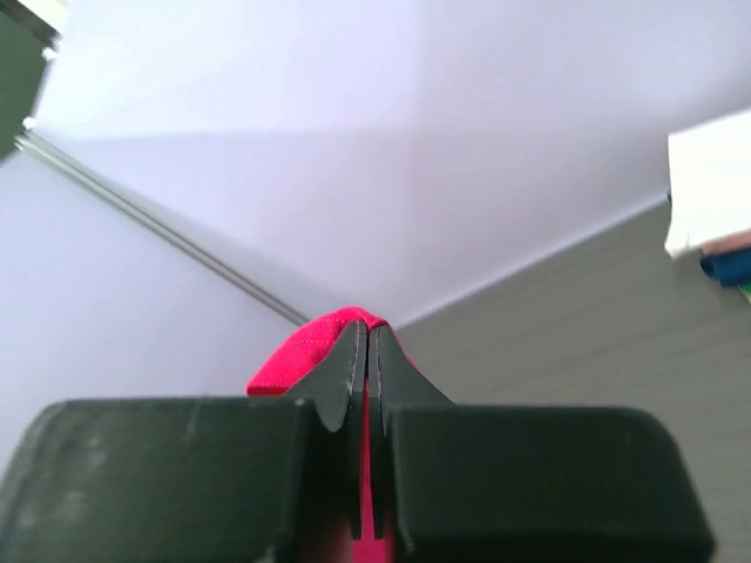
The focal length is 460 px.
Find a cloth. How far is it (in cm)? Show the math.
Position in the image: (729, 269)
Opposite edges: (725, 253), (731, 285)
Size in the image = √((731 - 725)² + (285 - 253)²) = 33 px
Real size ≈ 4.2 cm
Depth = focal length × real size / size in the image = 460 × 4.2 / 33 = 58.5 cm
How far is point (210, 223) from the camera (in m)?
1.077
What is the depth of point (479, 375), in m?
0.875
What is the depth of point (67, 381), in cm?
87.1
